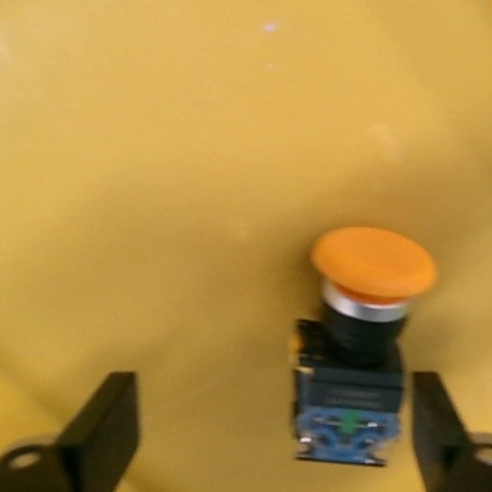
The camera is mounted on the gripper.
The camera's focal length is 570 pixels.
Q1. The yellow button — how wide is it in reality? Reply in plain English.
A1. About 38 mm, judging by the image.

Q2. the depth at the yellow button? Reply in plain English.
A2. 175 mm from the camera.

